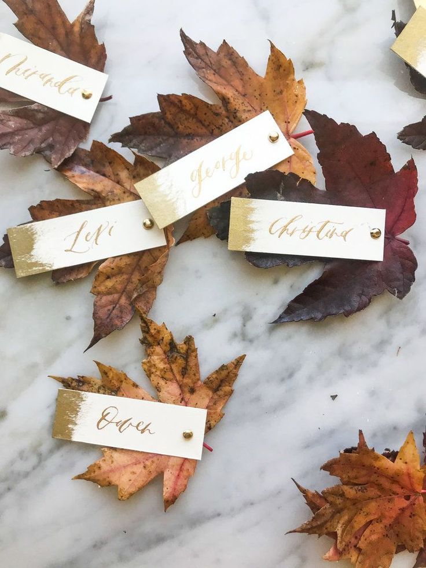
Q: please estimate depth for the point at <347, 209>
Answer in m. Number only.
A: 0.399
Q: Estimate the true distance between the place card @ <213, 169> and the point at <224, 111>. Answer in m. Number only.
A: 0.030
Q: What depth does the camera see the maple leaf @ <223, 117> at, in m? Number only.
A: 0.402
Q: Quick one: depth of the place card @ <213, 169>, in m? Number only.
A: 0.401
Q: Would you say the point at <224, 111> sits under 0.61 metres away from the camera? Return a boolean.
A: True
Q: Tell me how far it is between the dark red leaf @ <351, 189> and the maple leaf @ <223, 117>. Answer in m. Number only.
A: 0.073
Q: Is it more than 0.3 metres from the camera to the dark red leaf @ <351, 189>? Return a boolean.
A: True
